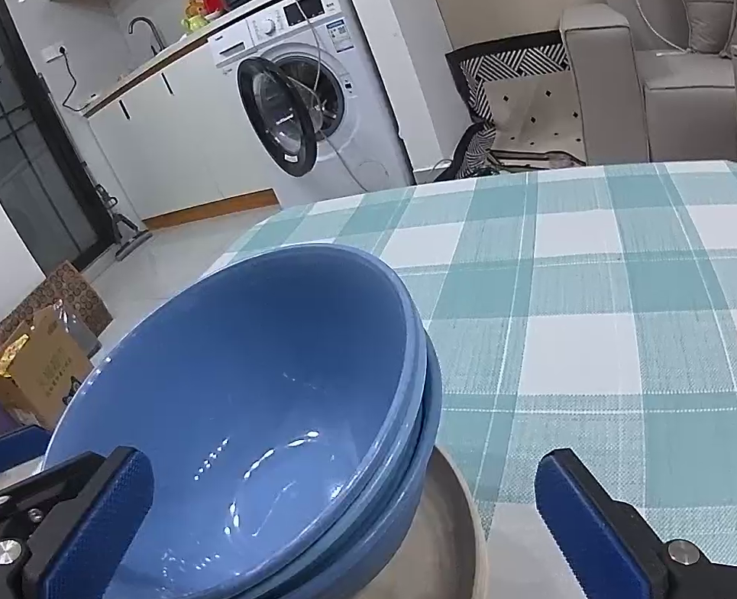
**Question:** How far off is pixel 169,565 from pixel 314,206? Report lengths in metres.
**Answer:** 0.531 m

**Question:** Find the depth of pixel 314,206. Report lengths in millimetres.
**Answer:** 632 mm

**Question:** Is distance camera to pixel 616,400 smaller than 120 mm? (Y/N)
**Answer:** N

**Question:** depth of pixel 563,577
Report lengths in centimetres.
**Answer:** 16.9 cm

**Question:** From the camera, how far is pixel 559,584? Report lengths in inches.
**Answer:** 6.6 in

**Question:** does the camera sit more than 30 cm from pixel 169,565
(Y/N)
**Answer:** N

